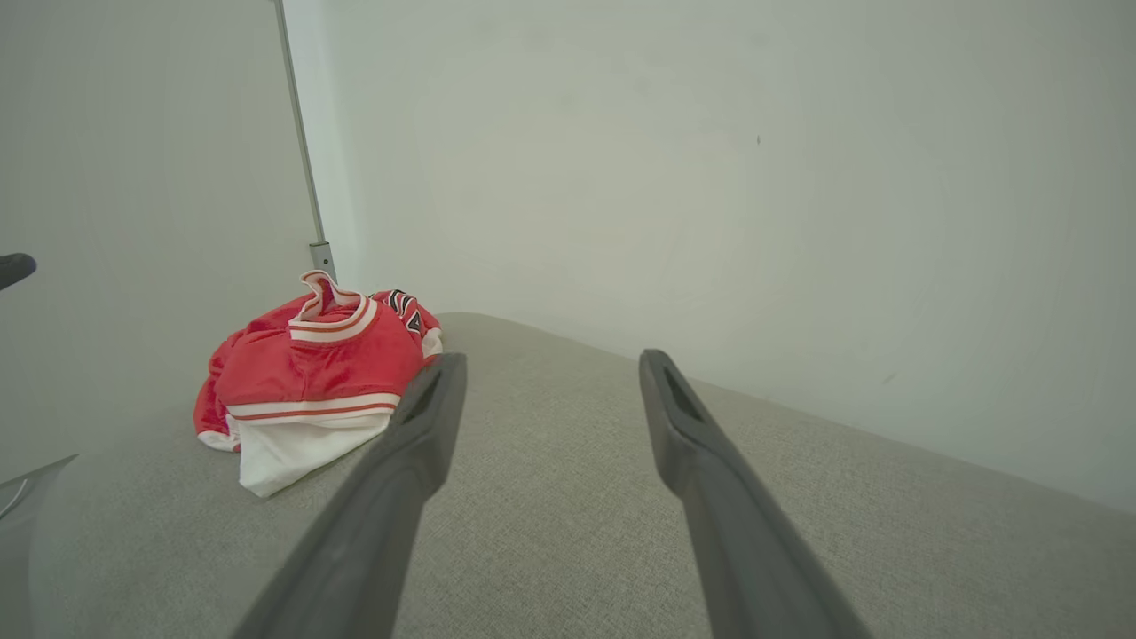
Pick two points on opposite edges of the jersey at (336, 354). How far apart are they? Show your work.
Physical span ≈ 20.4 cm
Edges: (234, 451), (403, 292)
Span in the image = √((403 - 234)² + (451 - 292)²) = 232 px
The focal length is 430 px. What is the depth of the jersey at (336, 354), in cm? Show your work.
Distance from the camera = focal length · physical span / span in the image = 430 · 20.4 / 232 = 37.8 cm
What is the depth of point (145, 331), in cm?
85.3
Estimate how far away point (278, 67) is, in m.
0.913
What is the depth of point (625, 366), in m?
0.485
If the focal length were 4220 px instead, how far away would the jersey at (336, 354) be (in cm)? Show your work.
Distance from the camera = focal length · physical span / span in the image = 4220 · 20.4 / 232 = 371.1 cm
